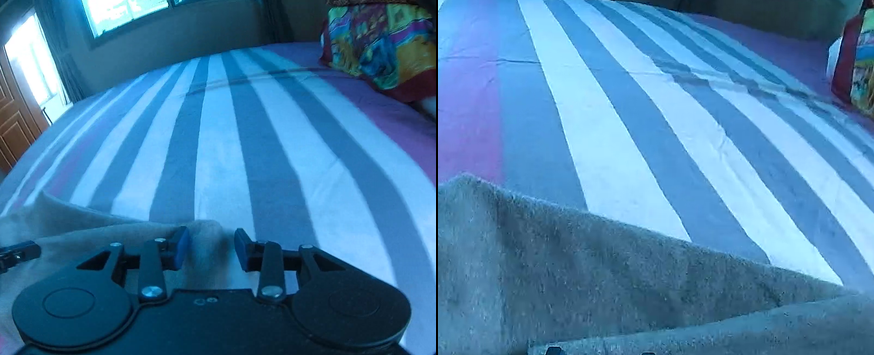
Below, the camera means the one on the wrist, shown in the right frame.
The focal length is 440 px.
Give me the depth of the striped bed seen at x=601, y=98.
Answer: Approximately 42.3 cm.
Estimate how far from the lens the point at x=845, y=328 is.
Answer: Approximately 19.6 cm.
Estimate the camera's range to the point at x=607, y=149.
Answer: Approximately 33.2 cm.
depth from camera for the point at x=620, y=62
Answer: Approximately 55.5 cm.
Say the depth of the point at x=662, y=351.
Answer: Approximately 16.0 cm.
